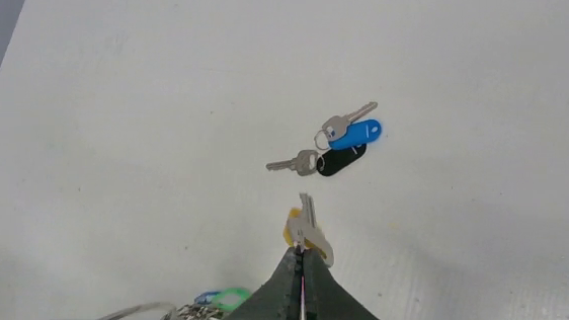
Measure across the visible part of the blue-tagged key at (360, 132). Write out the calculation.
Physical size ~ 4.6 cm
Opposite edges: (329, 142), (381, 127)
Size in the image = sqrt((381 - 329)**2 + (142 - 127)**2) = 54 px
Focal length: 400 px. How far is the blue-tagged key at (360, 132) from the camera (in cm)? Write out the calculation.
Distance from the camera = focal length * physical size / size in the image = 400 * 4.6 / 54 = 34.1 cm
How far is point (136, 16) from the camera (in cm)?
50.9
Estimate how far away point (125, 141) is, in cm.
47.0
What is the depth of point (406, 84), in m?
0.34
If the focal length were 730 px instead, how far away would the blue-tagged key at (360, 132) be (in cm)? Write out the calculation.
Distance from the camera = focal length * physical size / size in the image = 730 * 4.6 / 54 = 62.2 cm
